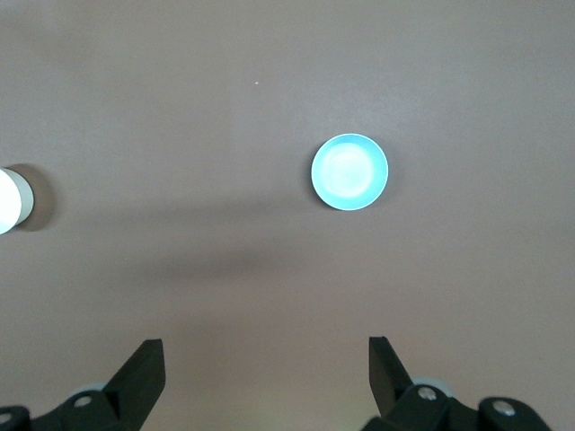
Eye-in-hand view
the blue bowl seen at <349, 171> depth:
0.575 meters
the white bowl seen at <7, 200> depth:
0.543 meters
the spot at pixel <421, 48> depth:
0.545 meters
